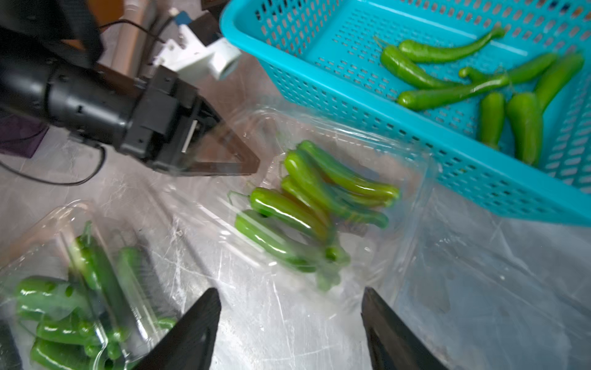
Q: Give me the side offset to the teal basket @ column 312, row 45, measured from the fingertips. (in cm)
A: Right by 3.0 cm.
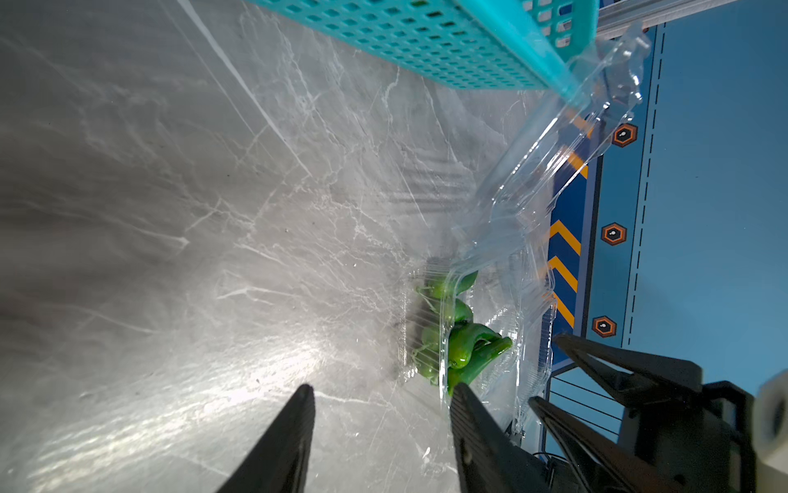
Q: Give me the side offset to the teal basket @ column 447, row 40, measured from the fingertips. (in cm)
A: Right by 3.1 cm.
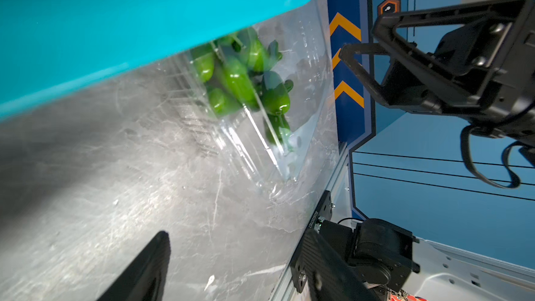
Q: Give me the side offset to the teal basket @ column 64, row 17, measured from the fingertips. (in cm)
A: Left by 3.7 cm.
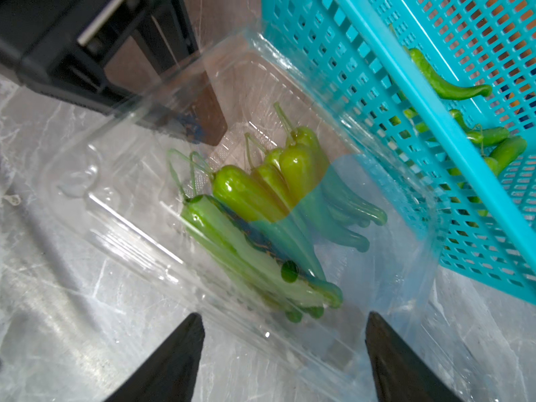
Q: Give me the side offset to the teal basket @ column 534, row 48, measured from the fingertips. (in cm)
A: Right by 25.9 cm.
